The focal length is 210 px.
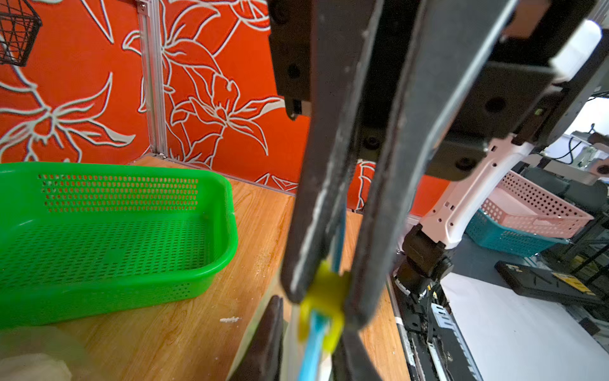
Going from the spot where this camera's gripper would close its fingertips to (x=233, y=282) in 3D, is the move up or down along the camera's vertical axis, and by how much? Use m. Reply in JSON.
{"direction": "down", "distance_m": 0.116}

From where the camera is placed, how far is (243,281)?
39.3 cm

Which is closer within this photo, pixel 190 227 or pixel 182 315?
pixel 182 315

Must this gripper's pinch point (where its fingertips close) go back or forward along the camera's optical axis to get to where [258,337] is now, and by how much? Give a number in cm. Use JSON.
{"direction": "back", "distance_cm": 2.5}

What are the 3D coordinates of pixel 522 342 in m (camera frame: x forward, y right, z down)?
(0.438, 0.441, 0.305)

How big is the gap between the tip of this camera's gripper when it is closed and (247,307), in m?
0.31

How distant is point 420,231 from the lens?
16.63 inches

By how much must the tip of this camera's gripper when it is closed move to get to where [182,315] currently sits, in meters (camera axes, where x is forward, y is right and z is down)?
(0.226, -0.190, 0.135)

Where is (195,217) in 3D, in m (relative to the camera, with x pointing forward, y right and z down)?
(0.483, -0.256, 0.069)

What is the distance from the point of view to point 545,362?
1.356 feet

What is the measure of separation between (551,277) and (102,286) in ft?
3.27

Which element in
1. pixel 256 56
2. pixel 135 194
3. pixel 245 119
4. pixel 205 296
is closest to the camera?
pixel 205 296

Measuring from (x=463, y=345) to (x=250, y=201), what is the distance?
0.55 meters

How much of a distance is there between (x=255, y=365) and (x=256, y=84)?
2.190 feet

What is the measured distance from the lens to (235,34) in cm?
58.0

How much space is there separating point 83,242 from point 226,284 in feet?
0.84

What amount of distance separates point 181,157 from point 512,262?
111.6 cm

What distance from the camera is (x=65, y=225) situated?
1.265 ft

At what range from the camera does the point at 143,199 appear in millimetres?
443

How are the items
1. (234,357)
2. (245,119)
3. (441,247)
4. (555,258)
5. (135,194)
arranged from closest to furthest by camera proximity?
1. (234,357)
2. (441,247)
3. (135,194)
4. (245,119)
5. (555,258)

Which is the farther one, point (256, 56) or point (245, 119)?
point (245, 119)

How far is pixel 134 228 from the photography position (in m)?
0.42

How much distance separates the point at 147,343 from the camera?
28.4 cm

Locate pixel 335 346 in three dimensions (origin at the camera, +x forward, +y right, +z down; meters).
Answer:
(0.070, 0.009, 0.050)

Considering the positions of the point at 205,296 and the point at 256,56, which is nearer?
the point at 205,296

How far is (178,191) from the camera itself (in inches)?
18.21

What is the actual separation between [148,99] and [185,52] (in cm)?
17.5
